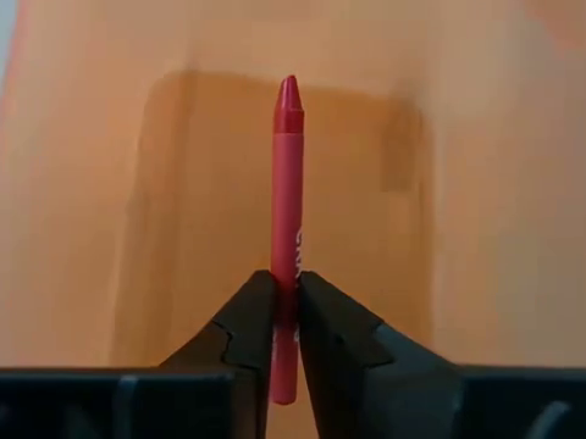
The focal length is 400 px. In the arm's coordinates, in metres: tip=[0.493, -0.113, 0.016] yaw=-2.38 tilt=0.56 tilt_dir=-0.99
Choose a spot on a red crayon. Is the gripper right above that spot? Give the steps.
Red crayon: pixel (288, 120)
Going straight down, the gripper lands at: (277, 293)
Offset right in the image ≈ -0.004 m
Offset up in the image ≈ 0.040 m
Image right, in the arm's axes = (cos(yaw), sin(yaw)) = (cos(-2.38), sin(-2.38)) = (-0.724, -0.690)
Image up, in the arm's axes = (-sin(yaw), cos(yaw)) = (0.690, -0.724)
Move = offset right × image right + offset up × image up = -0.004 × (-0.724, -0.690) + 0.040 × (0.690, -0.724) = (0.030, -0.026) m
New position = tip + move = (0.493, -0.113) + (0.030, -0.026) = (0.523, -0.139) m
Length of the move = √(0.030² + (-0.026)²) = 0.040 m
Lined up (within 0.02 m)? 0.040 ≥ 0.02, so no
